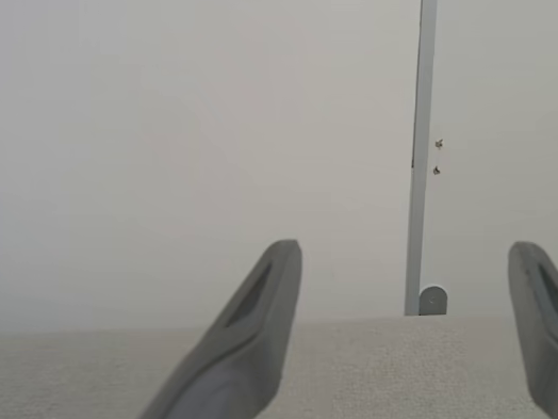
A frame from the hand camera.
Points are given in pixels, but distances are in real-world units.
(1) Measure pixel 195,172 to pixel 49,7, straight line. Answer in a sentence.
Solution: The actual distance between pixel 195,172 and pixel 49,7 is close to 21.7 cm.
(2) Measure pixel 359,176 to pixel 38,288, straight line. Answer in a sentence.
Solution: The actual distance between pixel 359,176 and pixel 38,288 is close to 40.2 cm.
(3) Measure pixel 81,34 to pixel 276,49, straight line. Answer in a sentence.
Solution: The actual distance between pixel 81,34 and pixel 276,49 is close to 19.9 cm.
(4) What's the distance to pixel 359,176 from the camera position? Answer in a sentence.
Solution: Judging by eye, pixel 359,176 is 63.9 cm from the camera.
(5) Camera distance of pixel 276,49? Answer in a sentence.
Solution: Pixel 276,49 sits 59.5 cm from the camera.
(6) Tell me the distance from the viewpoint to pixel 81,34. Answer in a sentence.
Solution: The camera is separated from pixel 81,34 by 60.1 cm.
